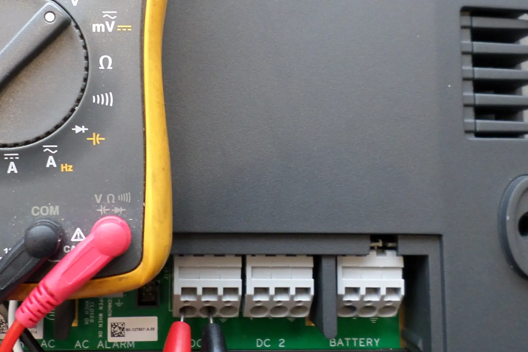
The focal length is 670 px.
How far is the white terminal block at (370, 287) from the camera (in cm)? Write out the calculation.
Endpoints: (337, 282), (404, 282)
True size ≈ 2.6 cm
Size in the image = 404 - 337 = 67 px
Distance = focal length × true size / size in the image = 670 × 2.6 / 67 = 26.0 cm
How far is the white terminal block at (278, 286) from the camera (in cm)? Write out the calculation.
Endpoints: (245, 287), (314, 287)
True size ≈ 2.6 cm
Size in the image = 314 - 245 = 69 px
Distance = focal length × true size / size in the image = 670 × 2.6 / 69 = 25.2 cm
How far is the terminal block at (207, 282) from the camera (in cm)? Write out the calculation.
Endpoints: (172, 286), (241, 286)
True size ≈ 2.6 cm
Size in the image = 241 - 172 = 69 px
Distance = focal length × true size / size in the image = 670 × 2.6 / 69 = 25.2 cm
